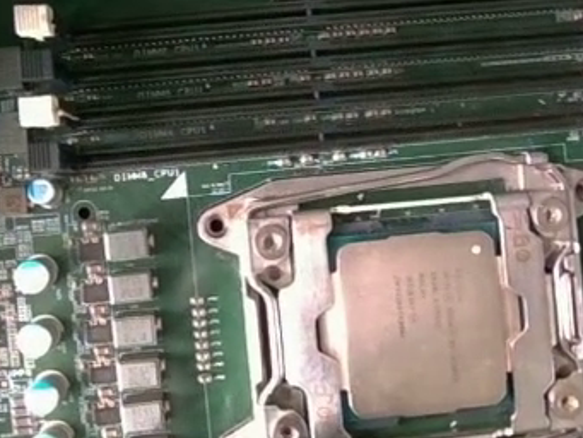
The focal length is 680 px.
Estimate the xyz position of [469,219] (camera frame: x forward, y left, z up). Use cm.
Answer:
(16.8, -4.3, 0.0)

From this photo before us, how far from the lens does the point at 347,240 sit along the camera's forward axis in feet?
0.542

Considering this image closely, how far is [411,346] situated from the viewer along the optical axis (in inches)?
6.48

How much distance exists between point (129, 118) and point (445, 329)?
3.61 inches

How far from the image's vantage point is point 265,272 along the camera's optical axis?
16.6 centimetres

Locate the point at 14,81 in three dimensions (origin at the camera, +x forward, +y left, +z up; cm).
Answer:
(15.8, 6.6, 3.3)

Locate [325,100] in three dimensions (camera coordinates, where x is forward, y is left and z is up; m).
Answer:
(0.167, -0.008, 0.029)

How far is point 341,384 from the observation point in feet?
0.541

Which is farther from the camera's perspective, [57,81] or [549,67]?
[549,67]

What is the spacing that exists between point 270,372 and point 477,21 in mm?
101

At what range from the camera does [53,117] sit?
0.146 m

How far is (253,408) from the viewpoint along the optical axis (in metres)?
0.166

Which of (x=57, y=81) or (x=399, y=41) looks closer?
(x=57, y=81)

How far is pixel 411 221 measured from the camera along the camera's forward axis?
16.8 cm

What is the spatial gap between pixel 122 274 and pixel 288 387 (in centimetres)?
4.8

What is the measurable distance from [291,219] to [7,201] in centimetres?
6.9

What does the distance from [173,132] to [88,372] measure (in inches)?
2.46

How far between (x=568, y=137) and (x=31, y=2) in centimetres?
13.9

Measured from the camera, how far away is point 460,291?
16.5 cm

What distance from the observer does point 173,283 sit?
0.548 ft
